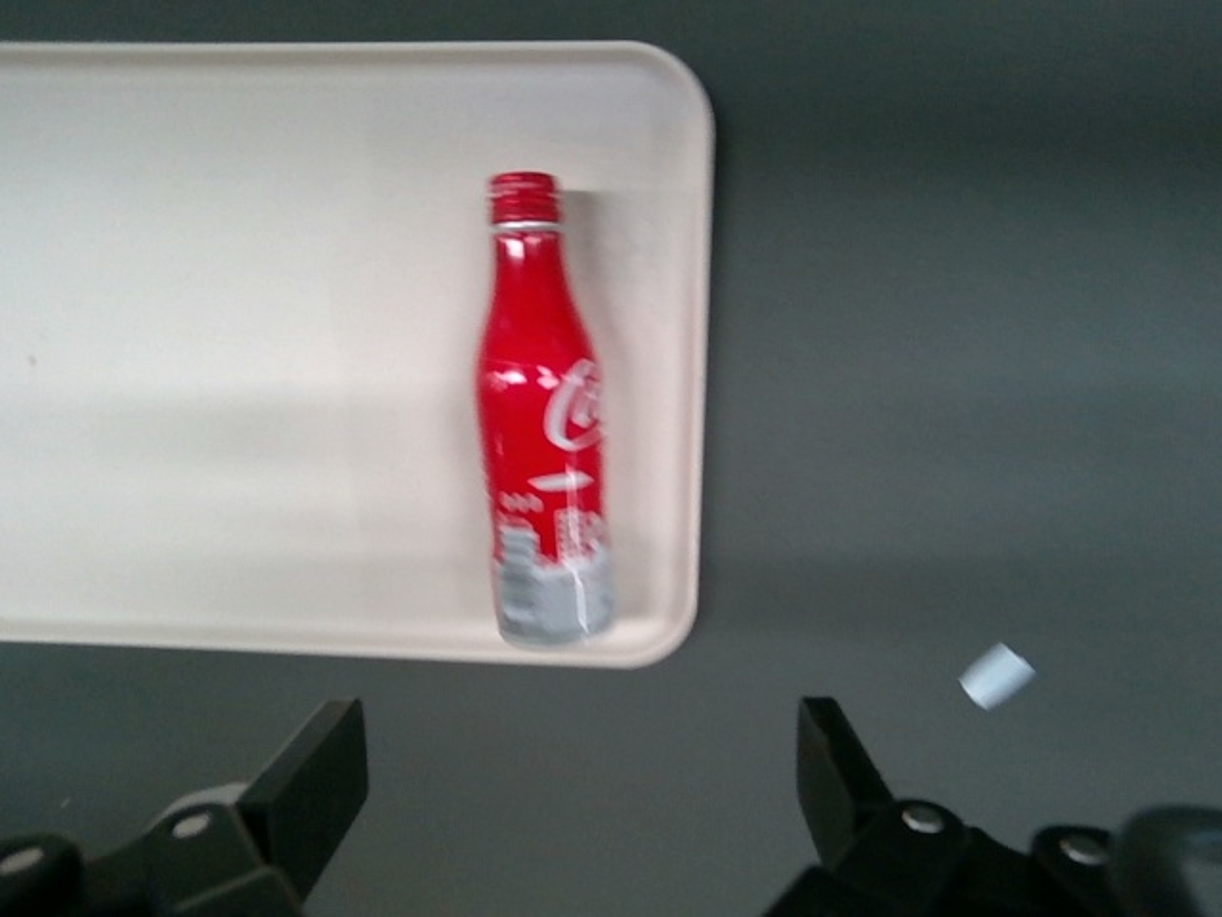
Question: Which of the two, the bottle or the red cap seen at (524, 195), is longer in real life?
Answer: bottle

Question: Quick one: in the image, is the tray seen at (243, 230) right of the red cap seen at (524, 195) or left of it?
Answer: left

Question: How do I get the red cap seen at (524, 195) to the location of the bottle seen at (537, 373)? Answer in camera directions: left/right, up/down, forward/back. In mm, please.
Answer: right by 5 / down by 69 / forward by 1

